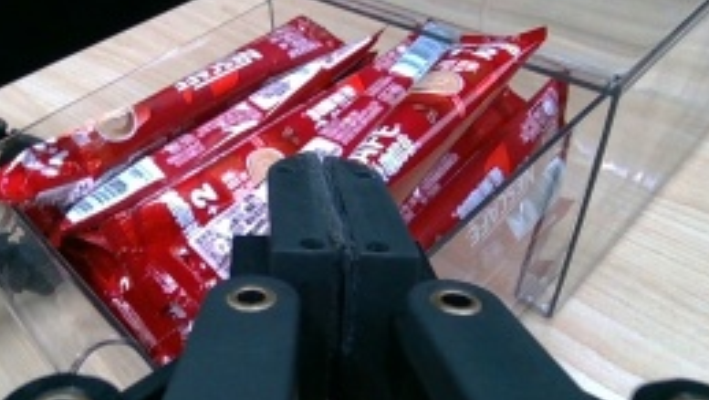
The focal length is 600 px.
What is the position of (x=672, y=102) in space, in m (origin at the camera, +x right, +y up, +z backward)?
(0.119, 0.037, -0.243)

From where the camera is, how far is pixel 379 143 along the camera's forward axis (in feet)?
0.531

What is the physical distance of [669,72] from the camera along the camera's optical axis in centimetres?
22.0

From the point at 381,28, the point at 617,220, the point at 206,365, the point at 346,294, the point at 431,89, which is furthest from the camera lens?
the point at 617,220

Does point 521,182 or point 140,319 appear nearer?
point 140,319

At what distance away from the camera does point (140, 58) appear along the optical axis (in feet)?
1.429

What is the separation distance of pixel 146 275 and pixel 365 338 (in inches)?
3.12

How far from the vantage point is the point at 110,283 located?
0.173 m

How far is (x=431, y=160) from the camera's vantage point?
166 millimetres

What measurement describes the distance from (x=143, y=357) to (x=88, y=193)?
7.5 cm

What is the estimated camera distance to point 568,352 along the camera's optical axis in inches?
9.68

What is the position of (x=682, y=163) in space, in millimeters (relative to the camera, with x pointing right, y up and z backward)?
(166, 19, -329)

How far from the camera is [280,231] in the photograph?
0.283 ft

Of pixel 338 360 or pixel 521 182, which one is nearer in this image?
pixel 338 360

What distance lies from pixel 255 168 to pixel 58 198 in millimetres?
65

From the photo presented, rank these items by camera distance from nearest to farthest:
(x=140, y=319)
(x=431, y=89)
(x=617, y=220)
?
(x=140, y=319)
(x=431, y=89)
(x=617, y=220)

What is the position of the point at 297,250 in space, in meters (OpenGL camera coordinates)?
(-0.008, -0.007, -0.081)

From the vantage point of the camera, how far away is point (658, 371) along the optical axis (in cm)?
24.1

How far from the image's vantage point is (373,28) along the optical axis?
0.776 feet

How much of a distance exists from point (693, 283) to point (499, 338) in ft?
0.782

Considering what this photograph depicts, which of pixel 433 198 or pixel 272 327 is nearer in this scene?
pixel 272 327

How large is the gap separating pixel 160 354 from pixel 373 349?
3.47 inches

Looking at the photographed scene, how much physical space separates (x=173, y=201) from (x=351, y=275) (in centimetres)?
8.9
